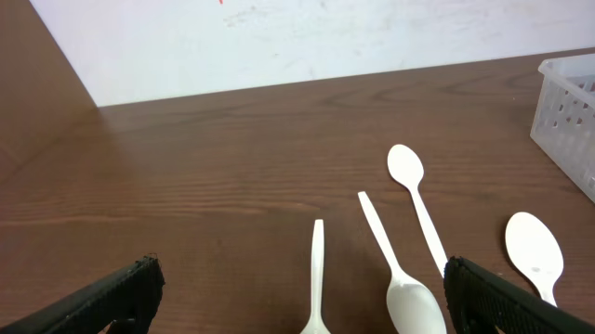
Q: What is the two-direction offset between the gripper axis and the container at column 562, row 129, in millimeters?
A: Right 266 millimeters, then down 26 millimeters.
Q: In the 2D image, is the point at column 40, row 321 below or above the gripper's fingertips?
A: Below.
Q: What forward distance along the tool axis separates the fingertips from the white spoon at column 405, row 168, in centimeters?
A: 24.1 centimeters.
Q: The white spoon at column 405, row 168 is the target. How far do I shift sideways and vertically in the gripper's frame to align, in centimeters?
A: Right 12.2 centimeters, then down 8.2 centimeters.
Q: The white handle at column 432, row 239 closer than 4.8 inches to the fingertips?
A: No.
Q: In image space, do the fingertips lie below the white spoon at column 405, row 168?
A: Yes.
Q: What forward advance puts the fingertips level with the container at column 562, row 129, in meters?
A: 0.218 meters.
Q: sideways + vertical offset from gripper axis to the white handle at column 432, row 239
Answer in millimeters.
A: Right 122 millimeters, then down 108 millimeters.
